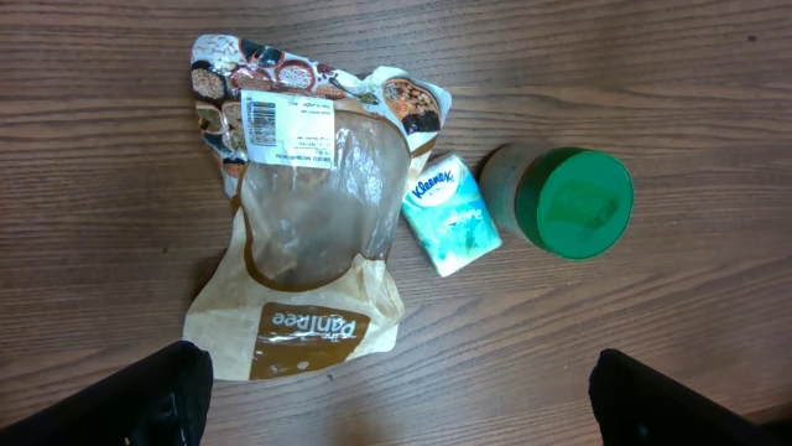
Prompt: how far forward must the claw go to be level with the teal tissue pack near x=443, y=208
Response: Around 18.1 centimetres

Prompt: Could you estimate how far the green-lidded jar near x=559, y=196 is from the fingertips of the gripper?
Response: Around 17.1 centimetres

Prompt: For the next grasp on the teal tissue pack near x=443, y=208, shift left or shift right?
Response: Right

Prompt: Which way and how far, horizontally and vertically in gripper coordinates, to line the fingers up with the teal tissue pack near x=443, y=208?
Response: 3.1 centimetres right / 3.9 centimetres down

